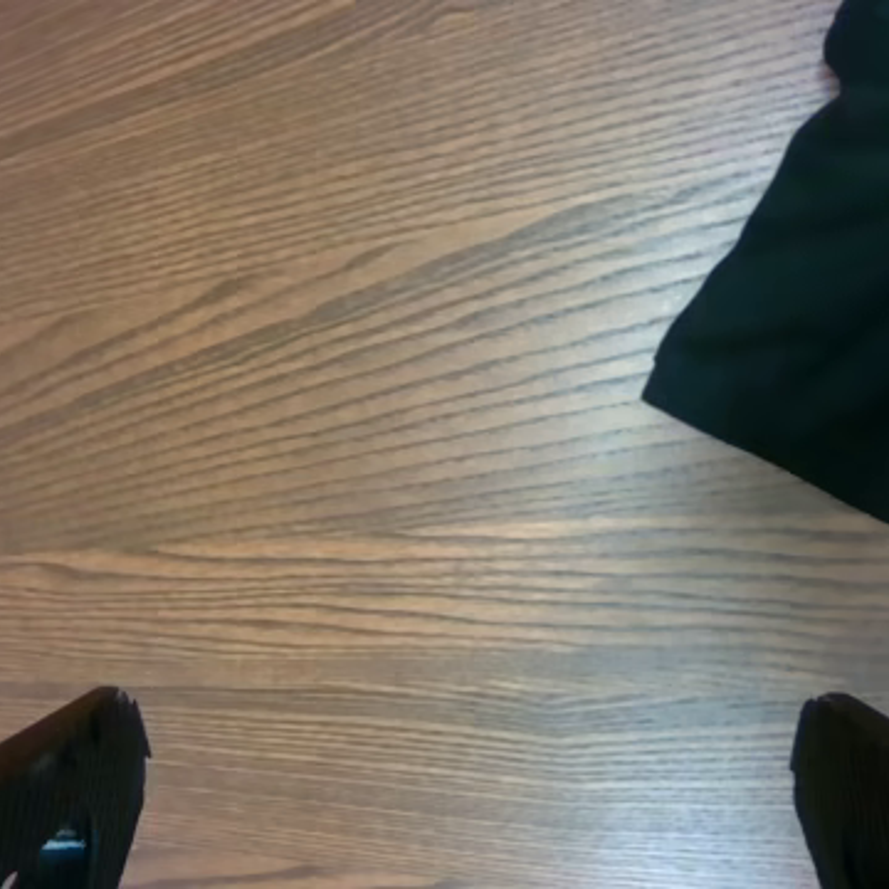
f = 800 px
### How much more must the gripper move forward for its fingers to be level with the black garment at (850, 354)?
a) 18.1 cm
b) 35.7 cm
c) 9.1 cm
a

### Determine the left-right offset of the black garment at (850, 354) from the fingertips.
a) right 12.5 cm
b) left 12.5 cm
a

